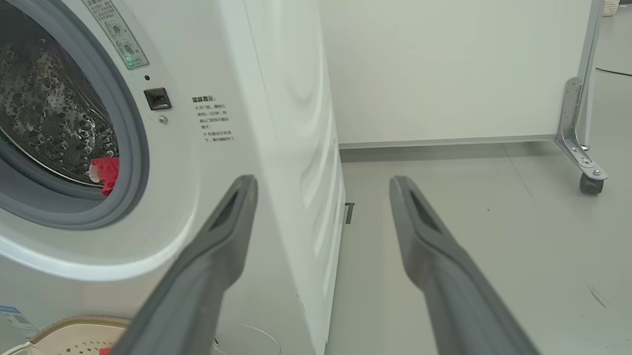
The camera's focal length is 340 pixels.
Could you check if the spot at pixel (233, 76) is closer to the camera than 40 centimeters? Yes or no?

Yes.

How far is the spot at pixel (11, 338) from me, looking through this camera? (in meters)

0.618 meters.

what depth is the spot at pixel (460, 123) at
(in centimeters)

83.6 centimeters.

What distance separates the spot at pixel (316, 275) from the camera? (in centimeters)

47.6 centimeters.

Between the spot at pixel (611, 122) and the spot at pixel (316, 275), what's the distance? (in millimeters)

1002 millimeters.

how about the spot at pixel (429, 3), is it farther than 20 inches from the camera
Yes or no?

Yes.

